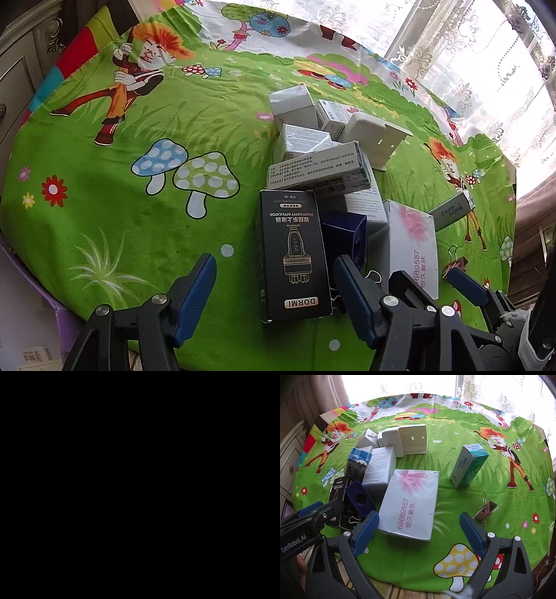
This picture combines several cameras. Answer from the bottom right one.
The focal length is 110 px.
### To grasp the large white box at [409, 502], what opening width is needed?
~6.4 cm

